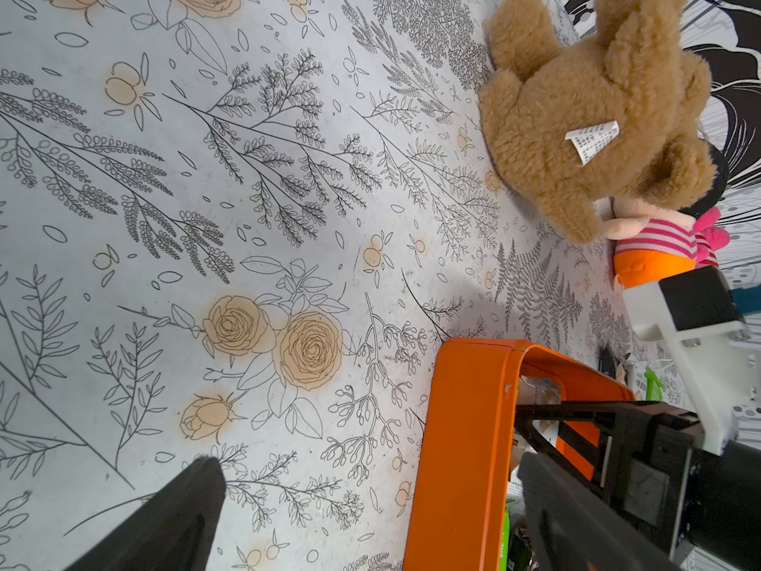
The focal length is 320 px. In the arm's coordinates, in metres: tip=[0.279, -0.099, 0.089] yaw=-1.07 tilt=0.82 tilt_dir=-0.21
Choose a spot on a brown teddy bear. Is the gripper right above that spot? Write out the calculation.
Brown teddy bear: at (627, 78)
Going straight down, the gripper lands at: (272, 413)
Gap right in the picture ~ 0.185 m
Gap up in the picture ~ 0.185 m
Picture right, in the arm's axes = (cos(yaw), sin(yaw)) = (cos(-1.07), sin(-1.07)) = (0.480, -0.877)
Picture up, in the arm's axes = (-sin(yaw), cos(yaw)) = (0.877, 0.480)
Move = gap right * picture right + gap up * picture up = 0.185 * (0.480, -0.877) + 0.185 * (0.877, 0.480) = (0.251, -0.073) m
Target = tip + move = (0.279, -0.099) + (0.251, -0.073) = (0.530, -0.172) m
Distance to move = sqrt(0.251**2 + (-0.073)**2) = 0.261 m
Lined up (within 0.02 m)? 0.261 >= 0.02, so no
